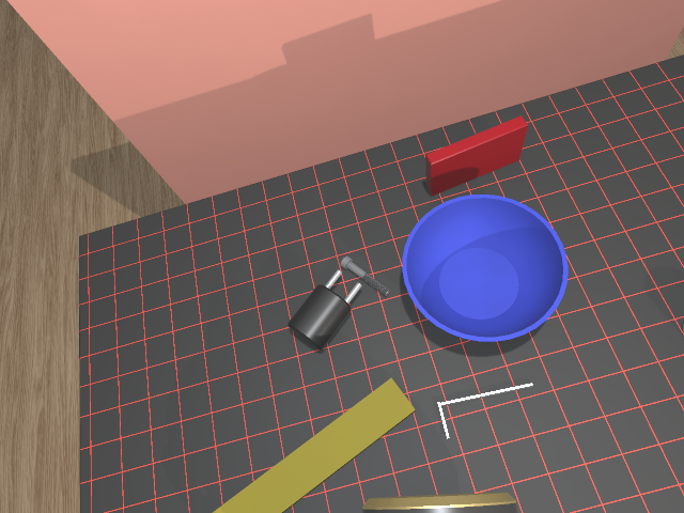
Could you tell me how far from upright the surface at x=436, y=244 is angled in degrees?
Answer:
Approximately 38 deg
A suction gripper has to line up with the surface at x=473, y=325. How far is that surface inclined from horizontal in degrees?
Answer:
Approximately 45 deg
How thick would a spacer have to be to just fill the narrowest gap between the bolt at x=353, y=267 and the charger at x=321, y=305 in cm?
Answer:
Approximately 0.7 cm
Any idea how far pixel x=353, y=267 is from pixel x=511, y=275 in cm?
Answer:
Approximately 11.8 cm
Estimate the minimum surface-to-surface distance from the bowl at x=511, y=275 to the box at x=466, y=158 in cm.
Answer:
Approximately 3.0 cm
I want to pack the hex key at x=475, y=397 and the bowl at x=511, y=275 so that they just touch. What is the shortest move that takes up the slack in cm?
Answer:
Approximately 3.6 cm
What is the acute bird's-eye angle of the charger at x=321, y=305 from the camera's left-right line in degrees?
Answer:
Approximately 53 deg
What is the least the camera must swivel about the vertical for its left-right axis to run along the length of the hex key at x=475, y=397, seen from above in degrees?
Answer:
Approximately 11 deg
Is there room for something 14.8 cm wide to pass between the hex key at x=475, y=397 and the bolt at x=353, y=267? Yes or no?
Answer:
No
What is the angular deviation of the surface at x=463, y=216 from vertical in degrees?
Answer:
Approximately 27 deg
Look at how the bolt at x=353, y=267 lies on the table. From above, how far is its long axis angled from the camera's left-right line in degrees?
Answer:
Approximately 41 deg
